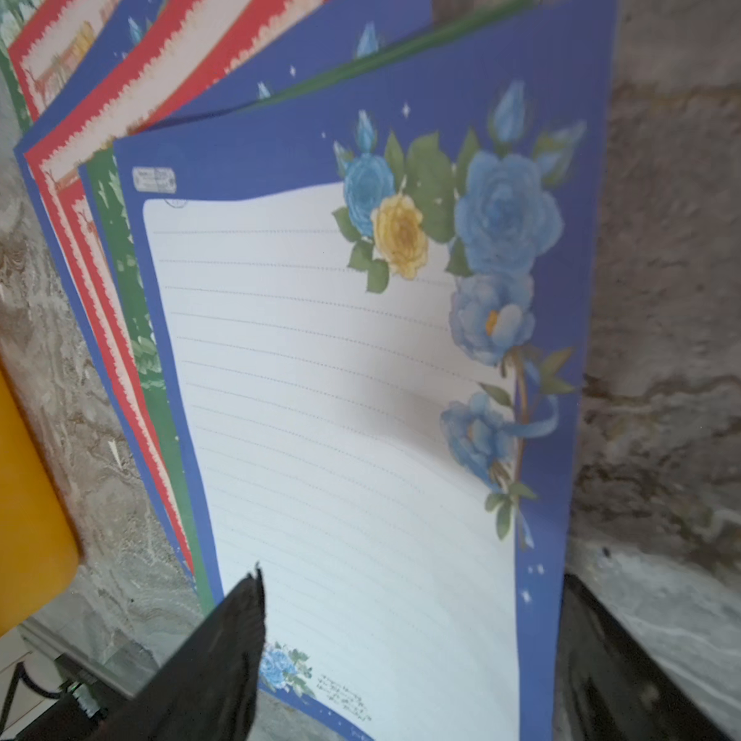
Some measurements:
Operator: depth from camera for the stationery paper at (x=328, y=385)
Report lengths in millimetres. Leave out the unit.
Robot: 134
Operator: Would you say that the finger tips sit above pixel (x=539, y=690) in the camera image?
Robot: yes
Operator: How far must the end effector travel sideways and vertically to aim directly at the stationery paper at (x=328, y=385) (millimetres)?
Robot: left: 28; up: 22
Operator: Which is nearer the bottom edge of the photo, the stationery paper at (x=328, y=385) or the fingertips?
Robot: the fingertips
